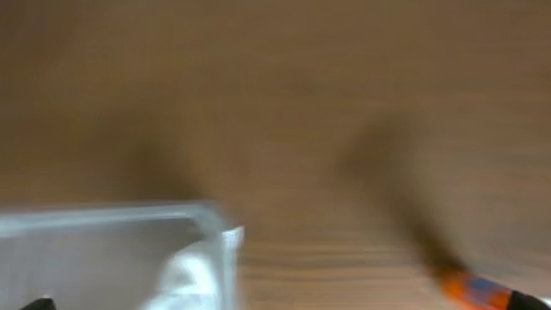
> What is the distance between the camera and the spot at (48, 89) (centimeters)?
39.4 cm
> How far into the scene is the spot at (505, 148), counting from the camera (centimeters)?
37.6 cm
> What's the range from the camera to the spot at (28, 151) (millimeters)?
389 mm
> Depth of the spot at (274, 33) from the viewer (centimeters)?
39.2 cm
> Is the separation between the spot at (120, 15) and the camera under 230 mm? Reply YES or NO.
NO
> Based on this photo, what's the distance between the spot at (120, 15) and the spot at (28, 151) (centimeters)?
13.6 cm
